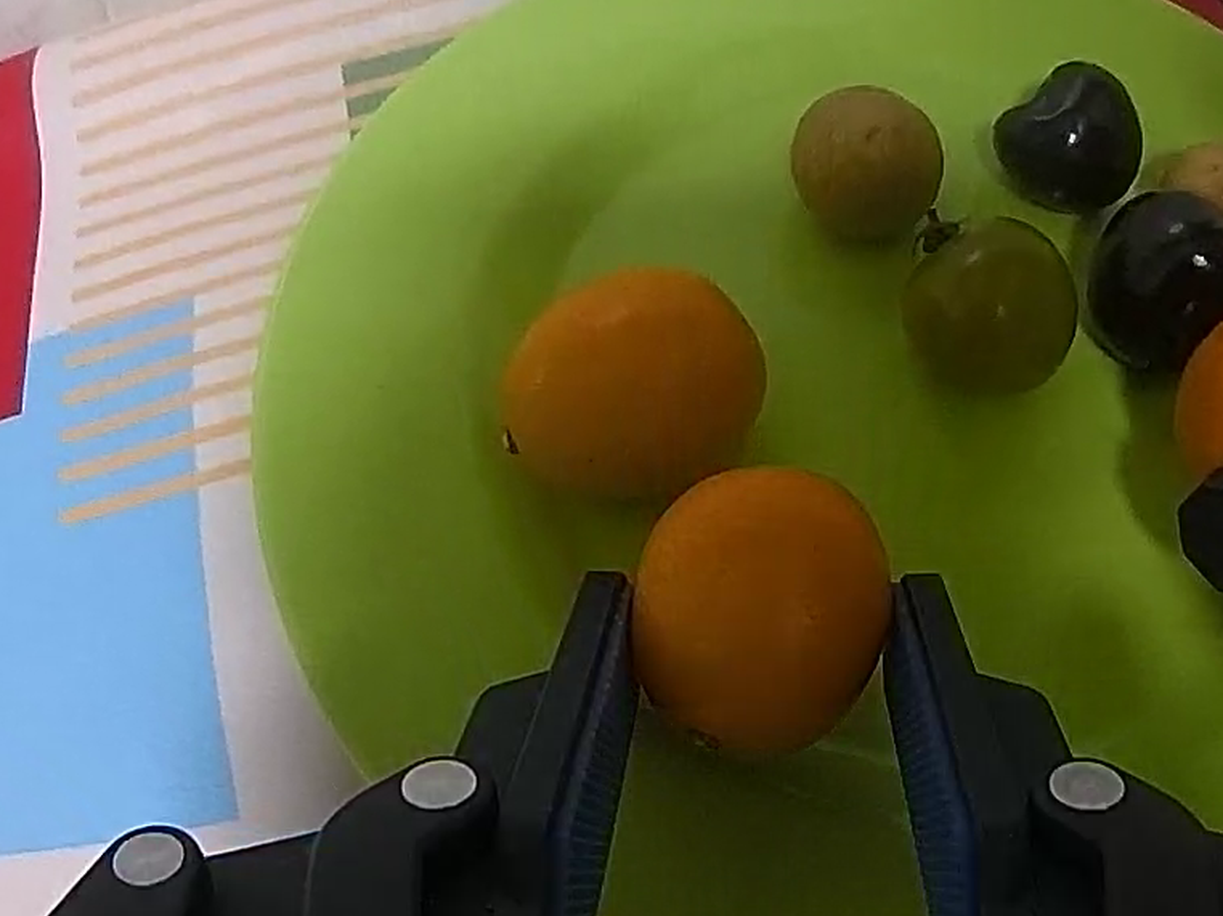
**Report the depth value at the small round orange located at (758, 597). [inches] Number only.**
4.1

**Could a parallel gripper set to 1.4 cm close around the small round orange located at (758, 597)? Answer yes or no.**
no

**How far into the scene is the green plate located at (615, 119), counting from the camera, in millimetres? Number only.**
185

